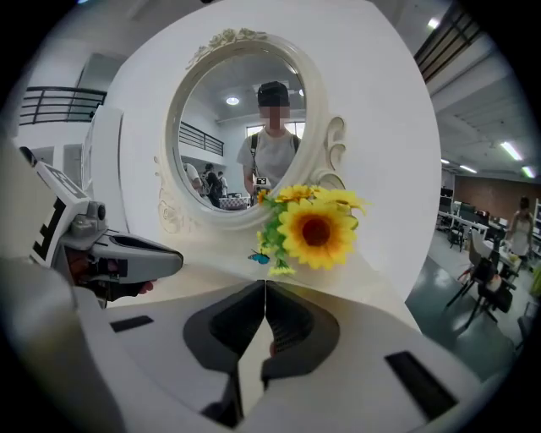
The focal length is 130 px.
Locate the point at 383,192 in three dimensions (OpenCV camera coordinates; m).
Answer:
(0.278, -0.064, 0.243)

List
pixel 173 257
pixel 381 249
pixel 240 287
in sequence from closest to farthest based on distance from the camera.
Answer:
1. pixel 240 287
2. pixel 173 257
3. pixel 381 249

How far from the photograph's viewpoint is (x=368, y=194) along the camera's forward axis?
0.828 ft

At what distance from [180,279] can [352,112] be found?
2.110 ft

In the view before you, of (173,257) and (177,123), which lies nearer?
(173,257)

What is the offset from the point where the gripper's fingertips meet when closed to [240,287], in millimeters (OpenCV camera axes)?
(-16, 3, -10)

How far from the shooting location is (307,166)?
261 mm

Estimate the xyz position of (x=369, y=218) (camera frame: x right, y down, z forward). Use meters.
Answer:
(0.249, -0.001, 0.264)

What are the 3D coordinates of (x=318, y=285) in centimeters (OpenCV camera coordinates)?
(8.6, 11.4, 19.6)

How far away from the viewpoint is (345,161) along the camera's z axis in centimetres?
24.5

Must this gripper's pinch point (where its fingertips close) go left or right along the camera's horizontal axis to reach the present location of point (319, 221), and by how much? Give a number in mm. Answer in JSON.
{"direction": "right", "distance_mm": 72}

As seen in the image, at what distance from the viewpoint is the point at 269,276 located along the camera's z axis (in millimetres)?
234

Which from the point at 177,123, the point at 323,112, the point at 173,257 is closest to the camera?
the point at 173,257

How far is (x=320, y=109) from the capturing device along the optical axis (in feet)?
0.718

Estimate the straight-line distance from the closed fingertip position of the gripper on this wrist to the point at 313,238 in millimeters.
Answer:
92

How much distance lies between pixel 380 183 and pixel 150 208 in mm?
847

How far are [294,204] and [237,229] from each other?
0.726 ft

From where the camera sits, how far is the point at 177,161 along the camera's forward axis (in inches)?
15.23

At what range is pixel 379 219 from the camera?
0.259 metres

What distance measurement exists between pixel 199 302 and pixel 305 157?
295mm

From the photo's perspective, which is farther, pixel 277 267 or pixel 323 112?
pixel 323 112

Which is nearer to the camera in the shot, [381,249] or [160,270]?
[160,270]

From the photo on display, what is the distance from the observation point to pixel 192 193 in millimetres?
397

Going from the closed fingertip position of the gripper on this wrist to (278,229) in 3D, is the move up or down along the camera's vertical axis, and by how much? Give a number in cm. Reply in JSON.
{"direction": "up", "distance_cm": 4.0}

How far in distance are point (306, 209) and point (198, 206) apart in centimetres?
34.6

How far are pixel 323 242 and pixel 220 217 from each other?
0.286 metres

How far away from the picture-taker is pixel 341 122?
21.7 centimetres
